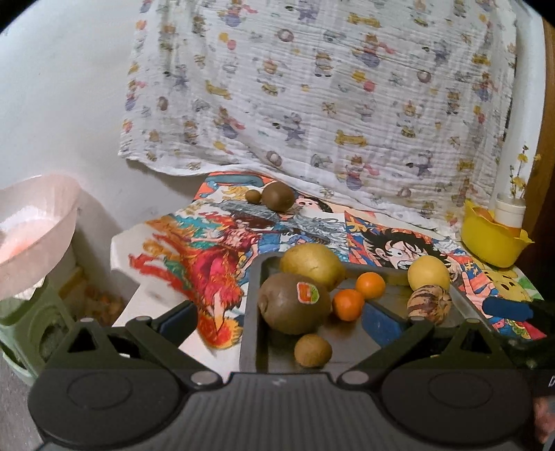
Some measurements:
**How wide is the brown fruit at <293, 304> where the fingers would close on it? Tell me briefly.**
Around 6.4 centimetres across.

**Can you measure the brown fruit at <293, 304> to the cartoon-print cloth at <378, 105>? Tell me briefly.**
About 48.0 centimetres apart.

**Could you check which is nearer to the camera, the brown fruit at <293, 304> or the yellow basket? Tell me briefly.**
The brown fruit.

